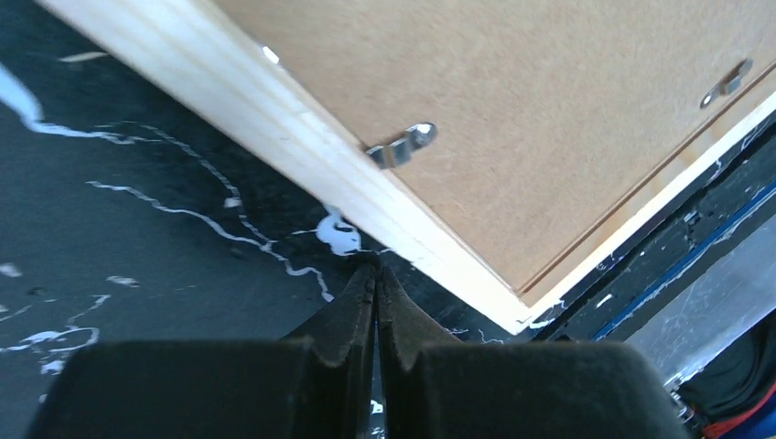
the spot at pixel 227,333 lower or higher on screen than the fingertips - lower
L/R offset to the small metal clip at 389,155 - 5 millimeters to the right
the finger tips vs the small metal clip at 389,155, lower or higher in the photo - lower
